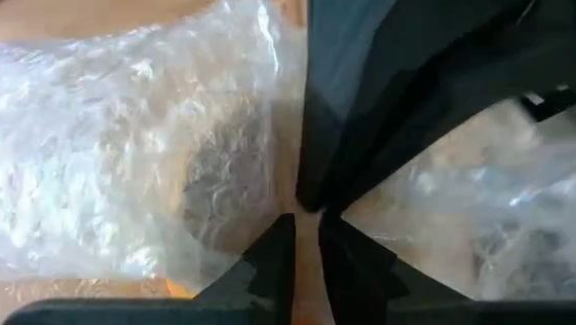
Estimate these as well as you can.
1. Who's closer to the camera, the point at <335, 236> or the point at <136, 202>?
The point at <335, 236>, by the look of it.
2. What distance separates the point at <372, 268> from the camera?
Approximately 2.7 inches.
3. What's the camera depth reading for the point at <81, 181>?
That's 5.2 inches.
4. In terms of depth, which comes first from the camera: the point at <77, 273> or the point at <572, 311>?
That would be the point at <572, 311>.
5. How far does the point at <64, 261> lie from the point of view of this shot?
Roughly 5.1 inches.
